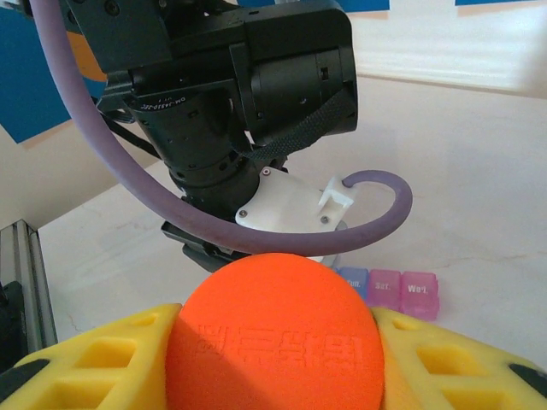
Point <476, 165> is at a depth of 418 millimetres.
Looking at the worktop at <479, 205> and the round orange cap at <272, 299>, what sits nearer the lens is the round orange cap.
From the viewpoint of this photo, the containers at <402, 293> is 287 millimetres away.
